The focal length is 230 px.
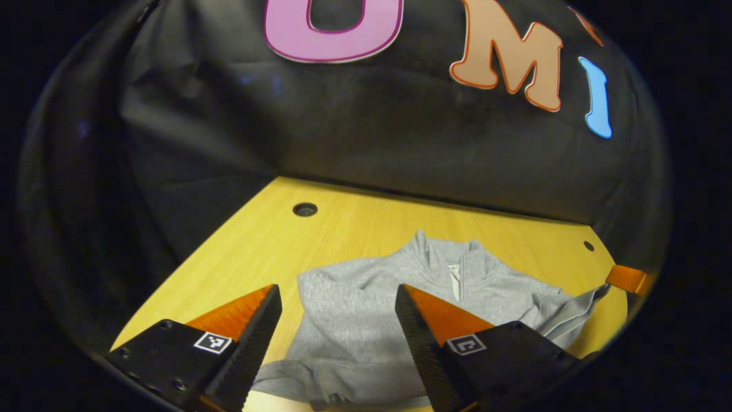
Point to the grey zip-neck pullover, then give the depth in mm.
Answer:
[384, 312], 243 mm

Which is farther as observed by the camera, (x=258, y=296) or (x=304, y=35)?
(x=304, y=35)

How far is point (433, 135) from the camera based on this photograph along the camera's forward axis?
1.206 ft

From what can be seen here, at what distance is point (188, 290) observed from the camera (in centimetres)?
22.7

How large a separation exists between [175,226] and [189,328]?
0.571 metres

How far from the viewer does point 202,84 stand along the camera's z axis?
29.6 cm

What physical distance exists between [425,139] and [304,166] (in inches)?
10.42

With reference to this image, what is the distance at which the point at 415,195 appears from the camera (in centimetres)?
50.8

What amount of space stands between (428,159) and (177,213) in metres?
0.615

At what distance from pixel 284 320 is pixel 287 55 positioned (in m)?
0.453

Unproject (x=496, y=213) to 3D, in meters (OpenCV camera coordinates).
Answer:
(0.337, 0.027, 0.499)

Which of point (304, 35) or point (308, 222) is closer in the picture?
point (304, 35)

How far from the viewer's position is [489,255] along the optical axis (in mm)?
335

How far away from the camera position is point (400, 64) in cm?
28.0

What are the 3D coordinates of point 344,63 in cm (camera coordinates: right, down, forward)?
(-2.7, -25.6, 28.3)

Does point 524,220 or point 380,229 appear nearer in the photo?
point 380,229

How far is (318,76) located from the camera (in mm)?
304

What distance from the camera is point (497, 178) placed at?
1.367 feet
